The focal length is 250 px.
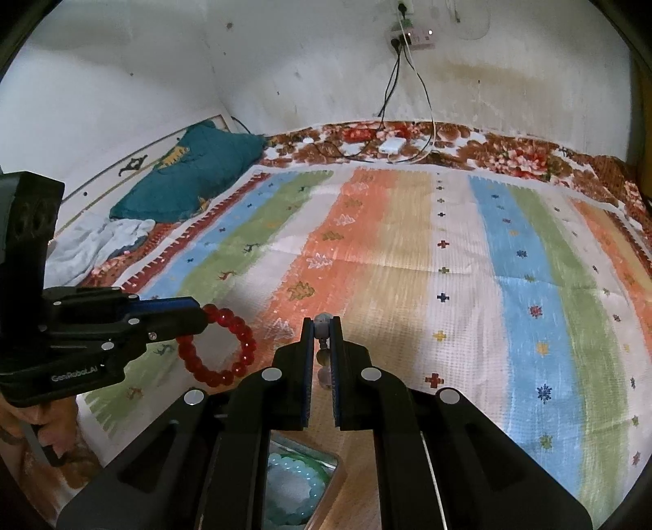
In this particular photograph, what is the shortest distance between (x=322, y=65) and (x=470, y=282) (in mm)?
1013

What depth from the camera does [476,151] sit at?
2.149 ft

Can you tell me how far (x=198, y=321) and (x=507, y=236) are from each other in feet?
1.55

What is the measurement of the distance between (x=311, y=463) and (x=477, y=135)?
1005 mm

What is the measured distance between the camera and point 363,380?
0.08 meters

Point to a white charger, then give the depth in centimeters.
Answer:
(393, 145), 78.0 centimeters

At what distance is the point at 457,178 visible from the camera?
563 mm

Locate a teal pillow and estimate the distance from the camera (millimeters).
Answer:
(192, 175), 690 millimeters

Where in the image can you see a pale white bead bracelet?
(324,326)

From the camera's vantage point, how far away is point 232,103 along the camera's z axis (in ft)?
3.41

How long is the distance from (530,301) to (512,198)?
341 millimetres

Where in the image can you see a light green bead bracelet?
[291,489]

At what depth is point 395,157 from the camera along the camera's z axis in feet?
2.35

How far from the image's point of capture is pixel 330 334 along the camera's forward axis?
0.11 metres

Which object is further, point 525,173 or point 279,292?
point 525,173

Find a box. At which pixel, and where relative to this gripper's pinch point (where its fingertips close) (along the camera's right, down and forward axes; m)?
(332,459), offset (0.004, 0.087, -0.002)

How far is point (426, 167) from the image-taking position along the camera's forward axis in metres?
0.63

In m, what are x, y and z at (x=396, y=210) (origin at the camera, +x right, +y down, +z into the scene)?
(0.143, -0.113, 0.484)

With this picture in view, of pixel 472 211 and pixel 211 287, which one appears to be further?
pixel 472 211

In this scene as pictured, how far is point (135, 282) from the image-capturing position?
16.71 inches

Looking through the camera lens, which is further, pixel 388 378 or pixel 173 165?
pixel 173 165

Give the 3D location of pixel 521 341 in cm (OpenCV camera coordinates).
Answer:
(23.1, 8.7, 21.8)
